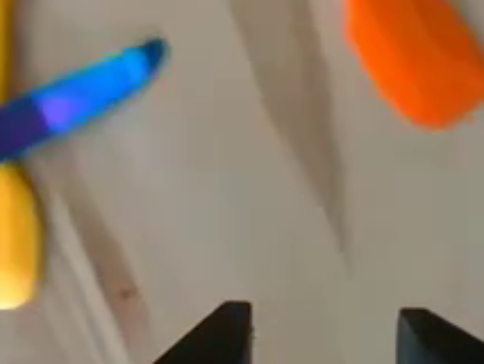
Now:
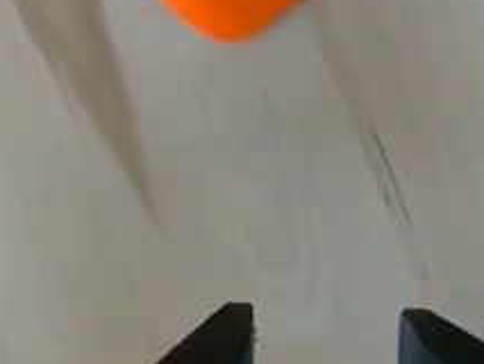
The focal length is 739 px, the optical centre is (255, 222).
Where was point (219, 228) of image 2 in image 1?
[401, 270]
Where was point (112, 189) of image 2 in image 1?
[317, 234]
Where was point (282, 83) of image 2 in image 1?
[465, 159]
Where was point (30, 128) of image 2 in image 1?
[256, 182]
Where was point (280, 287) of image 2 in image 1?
hidden
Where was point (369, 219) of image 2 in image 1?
out of view
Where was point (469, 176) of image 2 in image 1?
out of view
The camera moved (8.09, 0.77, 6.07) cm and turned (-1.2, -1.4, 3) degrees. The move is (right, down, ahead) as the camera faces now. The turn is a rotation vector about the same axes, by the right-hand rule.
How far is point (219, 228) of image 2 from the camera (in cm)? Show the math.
Match in image 1: (401, 270)
Lens distortion: small
Without the rotation = (401, 270) rotated by (1.2, 1.4, -3) degrees = (422, 246)
Disparity in x = 422 - 219 = 203 px
Pixels from centre = 422 - 255 = 167 px
Depth = (focal length * move right - pixels from centre * move ahead) / disparity = (739 * 8.09 - 167 * 6.07) / 203 = (5978.51 - 1013.69) / 203 = 4964.82 / 203 = 24.5 cm
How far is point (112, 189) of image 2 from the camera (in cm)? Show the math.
Match in image 1: (317, 234)
Lens distortion: small
Without the rotation = (317, 234) rotated by (1.2, 1.4, -3) degrees = (335, 215)
Disparity in x = 335 - 112 = 223 px
Pixels from centre = 335 - 255 = 80 px
Depth = (focal length * move right - pixels from centre * move ahead) / disparity = (739 * 8.09 - 80 * 6.07) / 223 = (5978.51 - 485.6) / 223 = 5492.91 / 223 = 24.6 cm
